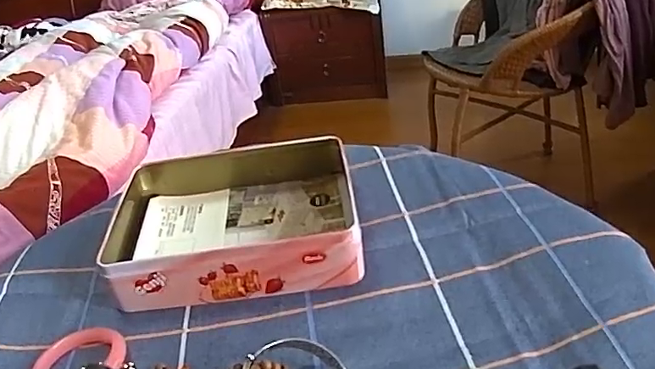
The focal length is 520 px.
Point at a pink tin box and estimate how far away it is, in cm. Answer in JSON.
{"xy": [294, 265], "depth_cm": 36.7}
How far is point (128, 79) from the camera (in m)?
1.075
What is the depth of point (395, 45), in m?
2.550
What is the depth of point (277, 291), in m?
0.379
